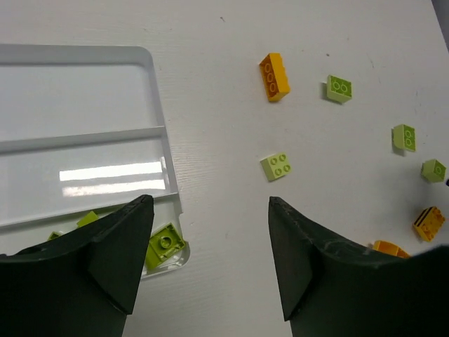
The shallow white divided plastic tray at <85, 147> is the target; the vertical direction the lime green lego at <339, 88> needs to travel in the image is down.
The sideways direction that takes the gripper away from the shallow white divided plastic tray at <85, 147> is right.
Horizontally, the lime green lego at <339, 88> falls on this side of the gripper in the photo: right
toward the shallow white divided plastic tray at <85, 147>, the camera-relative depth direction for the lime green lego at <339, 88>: closer
